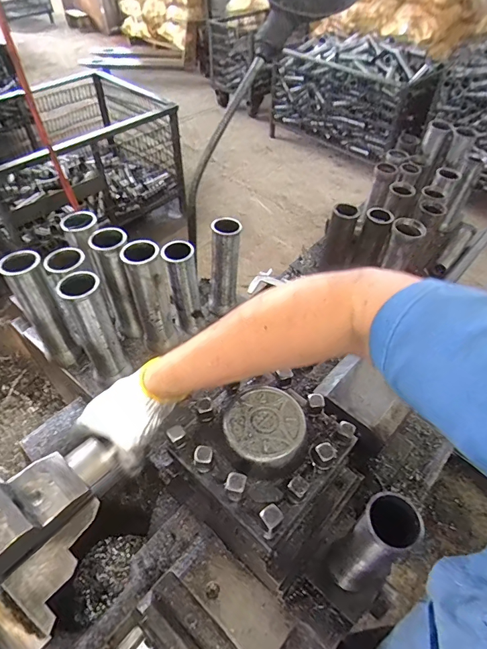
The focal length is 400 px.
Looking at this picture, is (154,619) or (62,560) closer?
(62,560)

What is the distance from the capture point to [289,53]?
2.372 m

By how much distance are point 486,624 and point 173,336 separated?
1.702ft

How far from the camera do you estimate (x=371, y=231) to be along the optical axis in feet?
2.592

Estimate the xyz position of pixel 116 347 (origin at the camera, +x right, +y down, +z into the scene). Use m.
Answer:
(-0.185, 0.034, 0.577)

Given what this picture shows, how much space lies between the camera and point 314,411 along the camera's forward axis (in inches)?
17.58

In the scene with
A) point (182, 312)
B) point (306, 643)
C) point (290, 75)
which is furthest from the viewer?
point (290, 75)

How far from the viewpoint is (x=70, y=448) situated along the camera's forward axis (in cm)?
60.6

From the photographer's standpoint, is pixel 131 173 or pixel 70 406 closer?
pixel 70 406

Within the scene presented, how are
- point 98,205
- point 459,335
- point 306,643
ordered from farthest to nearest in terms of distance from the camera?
point 98,205, point 306,643, point 459,335

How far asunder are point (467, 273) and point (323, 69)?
201.9 centimetres

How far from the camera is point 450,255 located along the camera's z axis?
0.847 m

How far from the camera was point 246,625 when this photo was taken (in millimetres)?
463

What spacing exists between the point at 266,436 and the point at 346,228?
0.563m

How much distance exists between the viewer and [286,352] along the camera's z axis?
0.354 m

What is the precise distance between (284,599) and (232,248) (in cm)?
50.3

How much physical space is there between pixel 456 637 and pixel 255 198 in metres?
2.436

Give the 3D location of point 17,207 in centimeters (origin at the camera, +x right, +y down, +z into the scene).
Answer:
(-108.6, -56.2, 190.6)

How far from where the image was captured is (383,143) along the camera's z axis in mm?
2222

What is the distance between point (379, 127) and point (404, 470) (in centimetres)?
220.8

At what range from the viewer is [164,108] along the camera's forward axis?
6.633ft

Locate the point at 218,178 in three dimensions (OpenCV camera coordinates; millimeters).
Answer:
(-157, -913, 2485)
